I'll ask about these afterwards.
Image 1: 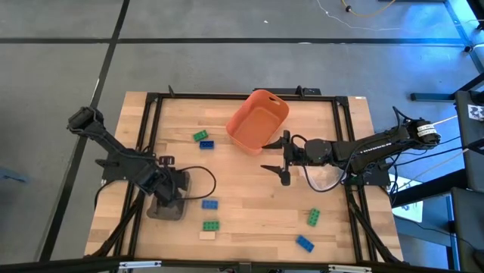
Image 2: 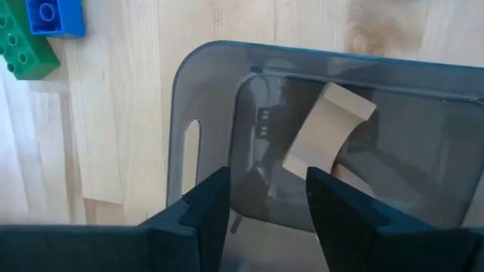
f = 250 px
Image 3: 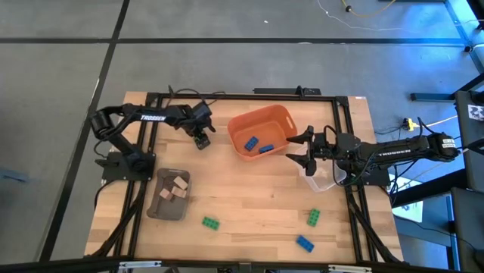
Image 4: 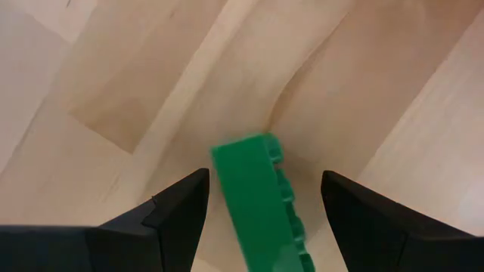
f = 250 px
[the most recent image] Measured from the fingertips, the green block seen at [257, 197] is 0.9 centimeters away.
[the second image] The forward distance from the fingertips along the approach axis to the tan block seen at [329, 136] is 6.4 centimeters.
